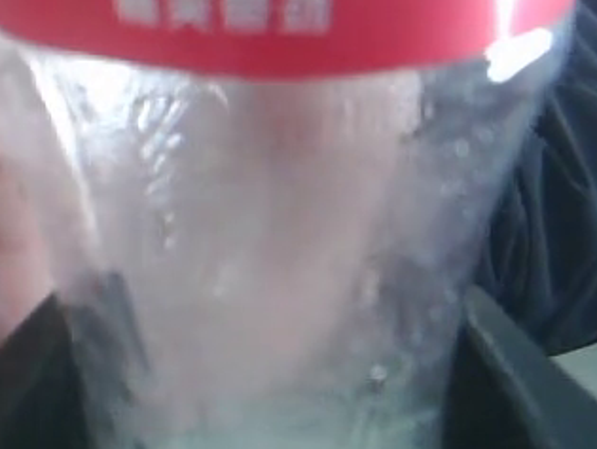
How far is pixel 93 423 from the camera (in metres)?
0.109

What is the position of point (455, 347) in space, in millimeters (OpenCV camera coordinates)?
(17, 13, 106)

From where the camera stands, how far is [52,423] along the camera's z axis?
0.094m

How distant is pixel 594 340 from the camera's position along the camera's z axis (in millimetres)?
351

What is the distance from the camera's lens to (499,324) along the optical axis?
0.351 feet

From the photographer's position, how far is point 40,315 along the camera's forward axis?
0.105 meters

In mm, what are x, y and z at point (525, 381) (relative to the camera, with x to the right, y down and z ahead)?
(22, 15, 94)

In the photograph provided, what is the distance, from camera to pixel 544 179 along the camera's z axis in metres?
0.276

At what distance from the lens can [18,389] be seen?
90 mm

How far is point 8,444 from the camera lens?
8.1 cm

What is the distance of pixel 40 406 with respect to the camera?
9.0 centimetres
